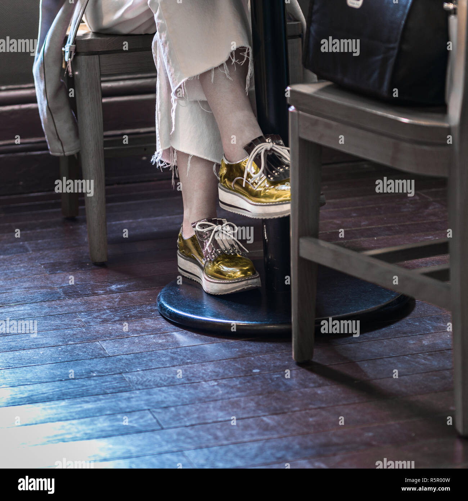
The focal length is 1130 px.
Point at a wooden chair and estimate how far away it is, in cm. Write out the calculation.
Pixel: (90, 117)
Opposite edges: (62, 213), (288, 21)
Span in the image = sqrt((288 - 62)**2 + (213 - 21)**2) = 297 px
Actual span ~ 63.6 cm
Depth = focal length * actual span / span in the image = 1130 * 63.6 / 297 = 242.0 cm
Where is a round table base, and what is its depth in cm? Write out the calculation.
Pixel: (274, 304)
Opposite edges: (160, 310), (408, 298)
Span in the image = sqrt((408 - 160)**2 + (310 - 298)**2) = 248 px
Actual span ~ 46.5 cm
Depth = focal length * actual span / span in the image = 1130 * 46.5 / 248 = 211.9 cm
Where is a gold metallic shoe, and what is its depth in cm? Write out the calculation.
Pixel: (259, 180)
Opposite edges: (238, 213), (282, 140)
Span in the image = sqrt((282 - 238)**2 + (213 - 140)**2) = 85 px
Actual span ~ 15.5 cm
Depth = focal length * actual span / span in the image = 1130 * 15.5 / 85 = 206.1 cm
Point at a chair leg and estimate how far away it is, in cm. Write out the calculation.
Pixel: (303, 228)
Opposite edges: (295, 110), (303, 360)
Span in the image = sqrt((303 - 295)**2 + (360 - 110)**2) = 250 px
Actual span ~ 41.8 cm
Depth = focal length * actual span / span in the image = 1130 * 41.8 / 250 = 188.9 cm
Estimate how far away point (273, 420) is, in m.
1.752
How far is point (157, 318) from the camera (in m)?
2.160
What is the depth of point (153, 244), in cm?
263.8
